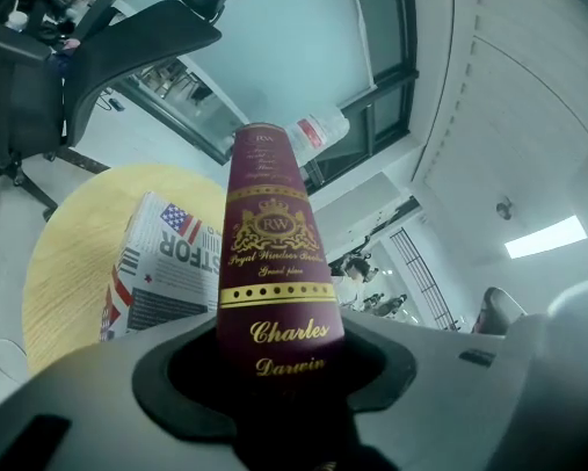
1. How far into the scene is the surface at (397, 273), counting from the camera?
About 822.6 centimeters.
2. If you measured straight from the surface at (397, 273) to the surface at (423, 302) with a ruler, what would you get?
Estimated: 202.8 centimeters.
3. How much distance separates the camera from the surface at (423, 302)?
764.8 centimeters.
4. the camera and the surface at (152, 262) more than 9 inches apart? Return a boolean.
False
